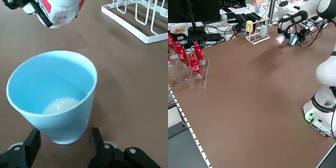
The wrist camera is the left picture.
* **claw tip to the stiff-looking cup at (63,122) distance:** 2.4 inches
